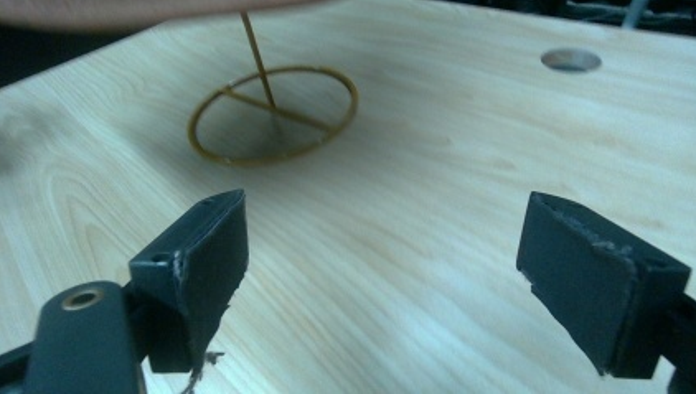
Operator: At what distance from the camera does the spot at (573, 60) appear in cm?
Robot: approximately 33.4 centimeters
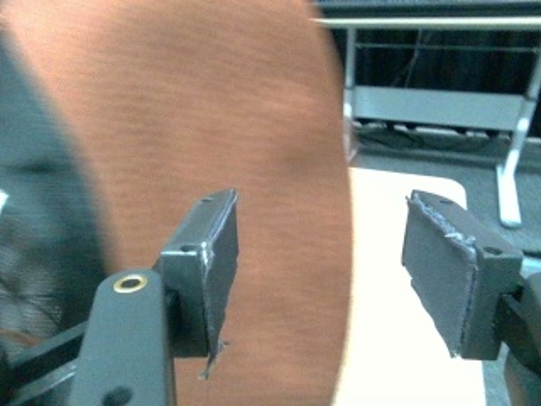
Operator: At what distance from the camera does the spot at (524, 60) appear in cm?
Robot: approximately 167.4 centimeters
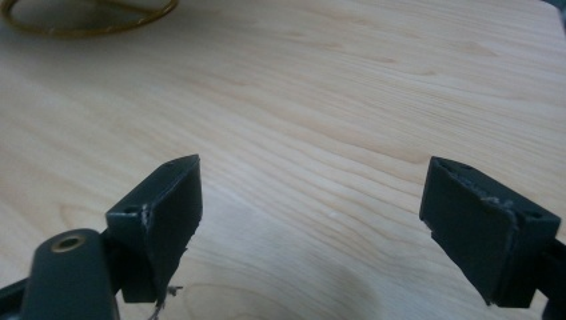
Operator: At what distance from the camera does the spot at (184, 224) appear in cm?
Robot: approximately 8.3 centimeters
